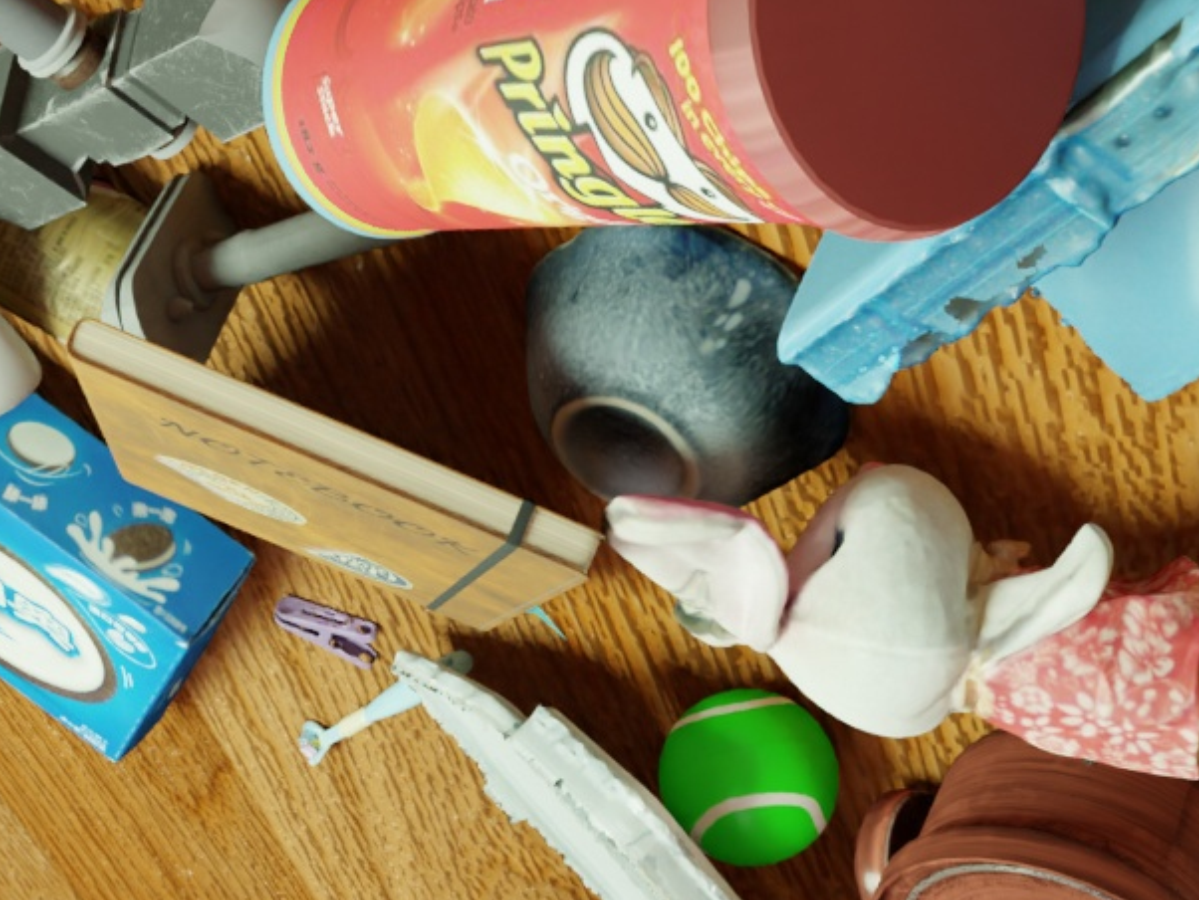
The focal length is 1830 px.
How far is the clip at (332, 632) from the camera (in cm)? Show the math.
Edges: (274, 614), (377, 649)
Physical size parallel to the image plane ≈ 4.8 cm
Apparent size = √((377 - 274)² + (649 - 614)²) = 109 px
Depth = focal length × physical size / apparent size = 1830 × 4.8 / 109 = 80.6 cm
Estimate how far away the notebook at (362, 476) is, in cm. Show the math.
Edges: (66, 364), (584, 582)
Physical size parallel to the image plane ≈ 19.5 cm
Apparent size = √((584 - 66)² + (582 - 364)²) = 562 px
Depth = focal length × physical size / apparent size = 1830 × 19.5 / 562 = 63.5 cm
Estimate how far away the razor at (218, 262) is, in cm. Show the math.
Edges: (104, 317), (390, 241)
Physical size parallel to the image plane ≈ 9.8 cm
Apparent size = √((390 - 104)² + (317 - 241)²) = 296 px
Depth = focal length × physical size / apparent size = 1830 × 9.8 / 296 = 60.6 cm
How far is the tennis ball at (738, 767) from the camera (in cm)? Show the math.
Edges: (658, 777), (839, 777)
Physical size parallel to the image plane ≈ 6.7 cm
Apparent size = 839 - 658 = 181 px
Depth = focal length × physical size / apparent size = 1830 × 6.7 / 181 = 67.7 cm
